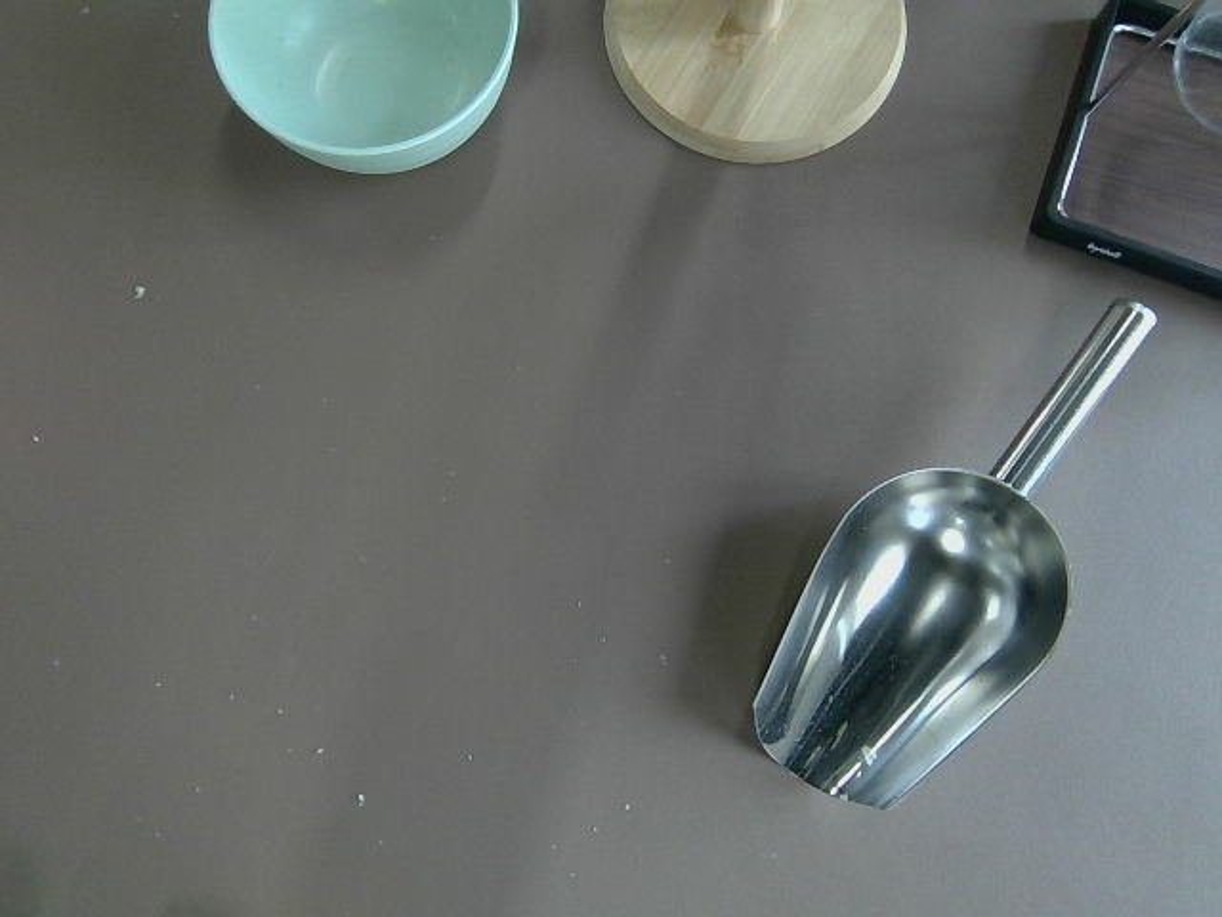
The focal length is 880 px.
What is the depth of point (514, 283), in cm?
42.2
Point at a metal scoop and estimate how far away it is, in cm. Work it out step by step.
Position in the image: (930, 610)
Opposite edges: (870, 491), (1068, 590)
Size in pixels = √((1068 − 870)² + (590 − 491)²) = 221 px
Physical size ≈ 8.7 cm
Depth = focal length × physical size ÷ size in pixels = 880 × 8.7 ÷ 221 = 34.6 cm
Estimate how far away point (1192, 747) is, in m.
0.385
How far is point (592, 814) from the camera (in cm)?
37.7
